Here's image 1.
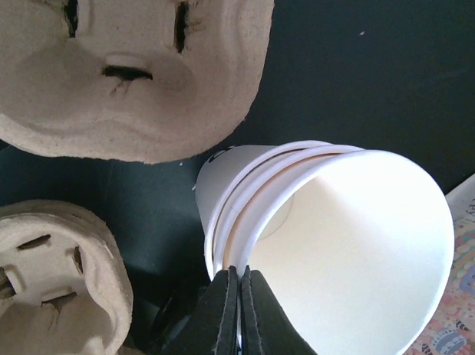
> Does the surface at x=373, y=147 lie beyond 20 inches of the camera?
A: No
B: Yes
A: No
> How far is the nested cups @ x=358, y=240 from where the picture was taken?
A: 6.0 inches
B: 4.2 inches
A: 6.0 inches
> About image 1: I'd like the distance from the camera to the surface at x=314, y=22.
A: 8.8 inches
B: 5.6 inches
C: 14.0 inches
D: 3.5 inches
A: 8.8 inches
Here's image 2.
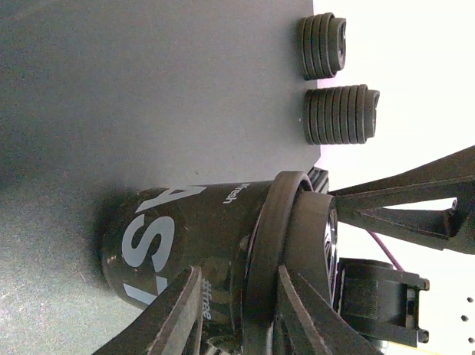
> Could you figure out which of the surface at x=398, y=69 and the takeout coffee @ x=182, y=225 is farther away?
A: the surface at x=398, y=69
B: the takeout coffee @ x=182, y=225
A: the surface at x=398, y=69
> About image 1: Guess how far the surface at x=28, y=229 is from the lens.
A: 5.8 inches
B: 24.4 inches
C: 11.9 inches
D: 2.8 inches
A: 5.8 inches
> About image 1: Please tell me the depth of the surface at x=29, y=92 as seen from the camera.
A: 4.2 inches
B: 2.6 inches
A: 4.2 inches
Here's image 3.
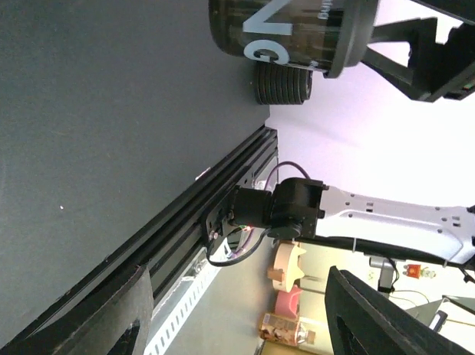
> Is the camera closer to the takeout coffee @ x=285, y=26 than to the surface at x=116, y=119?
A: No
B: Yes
B: Yes
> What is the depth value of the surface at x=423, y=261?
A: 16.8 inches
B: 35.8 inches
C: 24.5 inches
C: 24.5 inches
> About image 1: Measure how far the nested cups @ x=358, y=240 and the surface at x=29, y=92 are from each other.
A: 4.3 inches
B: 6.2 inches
B: 6.2 inches
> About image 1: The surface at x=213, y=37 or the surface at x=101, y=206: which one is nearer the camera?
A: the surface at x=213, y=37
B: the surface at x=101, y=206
A: the surface at x=213, y=37
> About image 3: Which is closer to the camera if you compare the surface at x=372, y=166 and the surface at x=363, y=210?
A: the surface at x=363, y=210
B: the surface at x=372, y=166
A: the surface at x=363, y=210
